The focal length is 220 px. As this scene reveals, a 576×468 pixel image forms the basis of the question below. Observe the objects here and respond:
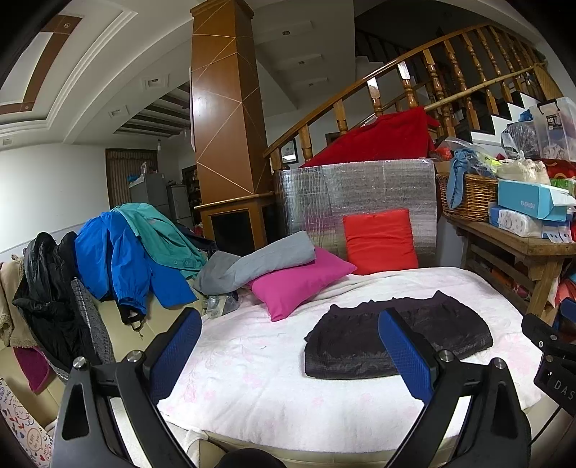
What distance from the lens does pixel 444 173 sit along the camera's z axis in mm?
838

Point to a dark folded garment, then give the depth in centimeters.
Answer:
[363, 345], 48.5 centimeters

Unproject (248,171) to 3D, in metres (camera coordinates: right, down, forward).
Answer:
(-0.223, -0.432, 1.184)

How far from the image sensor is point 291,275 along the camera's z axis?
824 mm

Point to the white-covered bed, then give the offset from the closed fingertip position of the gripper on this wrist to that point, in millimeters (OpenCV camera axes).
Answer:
(251, 370), offset (-98, 299, 395)

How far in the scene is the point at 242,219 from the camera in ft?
4.157

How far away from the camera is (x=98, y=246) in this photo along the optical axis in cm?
57.3

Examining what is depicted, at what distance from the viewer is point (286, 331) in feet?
2.268

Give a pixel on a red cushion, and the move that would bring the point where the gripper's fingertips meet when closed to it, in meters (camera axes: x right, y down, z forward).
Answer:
(378,241), offset (0.500, -0.069, 1.023)

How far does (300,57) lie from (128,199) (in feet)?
13.496

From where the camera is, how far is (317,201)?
4.372ft

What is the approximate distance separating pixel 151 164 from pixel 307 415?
5358 millimetres

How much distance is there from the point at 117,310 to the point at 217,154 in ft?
3.330

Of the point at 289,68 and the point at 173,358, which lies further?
the point at 289,68

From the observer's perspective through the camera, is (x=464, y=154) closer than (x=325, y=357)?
No

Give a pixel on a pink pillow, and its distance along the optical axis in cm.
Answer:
(298, 280), 81.0 cm

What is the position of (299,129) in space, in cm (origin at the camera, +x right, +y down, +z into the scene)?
(7.3, -76.3, 128.5)

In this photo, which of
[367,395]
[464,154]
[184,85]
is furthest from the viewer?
[184,85]

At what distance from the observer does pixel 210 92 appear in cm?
108.8

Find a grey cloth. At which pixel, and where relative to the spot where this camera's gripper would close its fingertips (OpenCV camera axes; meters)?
(259, 262), offset (-0.117, 0.028, 0.759)

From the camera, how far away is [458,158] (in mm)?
715

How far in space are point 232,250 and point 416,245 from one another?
1169 millimetres
